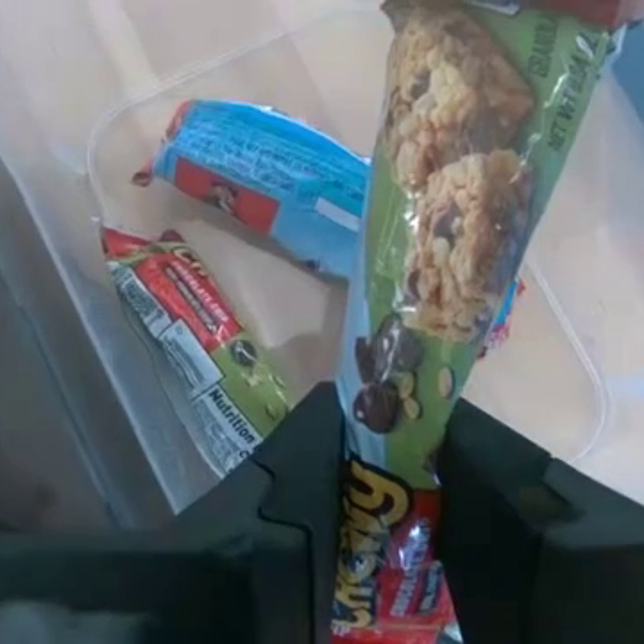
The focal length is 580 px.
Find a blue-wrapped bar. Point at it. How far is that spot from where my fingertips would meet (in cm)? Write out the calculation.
Where the fingertips would meet: pixel (372, 417), depth: about 10.9 cm
Blue-wrapped bar: pixel (256, 170), depth: about 16.6 cm
Forward = object depth - fingertip depth = 16.6 - 10.9 = 5.7 cm
Right of the fingertips: about -2.8 cm
Down from the fingertips: about -6.1 cm
Straight-line distance = sqrt(forward^2 + right^2 + down^2) = sqrt(5.7^2 + (-2.8)^2 + (-6.1)^2) = 8.8 cm
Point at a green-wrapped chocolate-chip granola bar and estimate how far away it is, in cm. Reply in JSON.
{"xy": [451, 213], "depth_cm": 7.1}
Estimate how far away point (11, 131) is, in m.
0.20
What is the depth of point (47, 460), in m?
0.18
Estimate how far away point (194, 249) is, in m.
0.19
